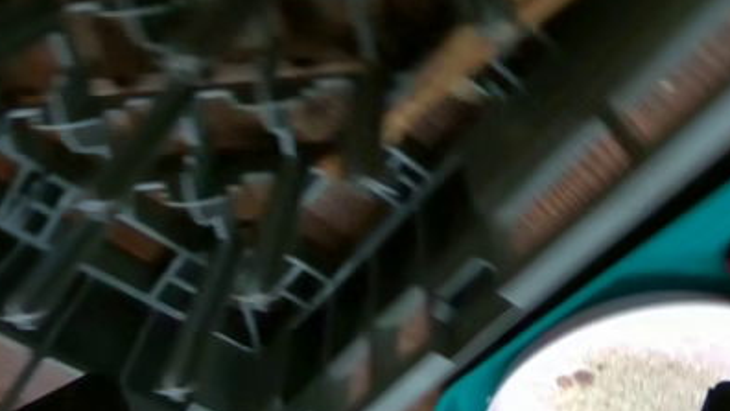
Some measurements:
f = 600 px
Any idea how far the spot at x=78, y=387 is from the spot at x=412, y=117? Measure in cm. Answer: 14.0 centimetres
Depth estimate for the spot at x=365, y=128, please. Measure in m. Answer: 0.184 metres
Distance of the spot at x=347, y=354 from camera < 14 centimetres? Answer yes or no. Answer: no
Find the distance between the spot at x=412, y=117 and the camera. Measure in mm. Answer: 203 millimetres
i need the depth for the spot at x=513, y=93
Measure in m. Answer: 0.221 metres
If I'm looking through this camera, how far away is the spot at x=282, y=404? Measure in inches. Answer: 10.3 inches
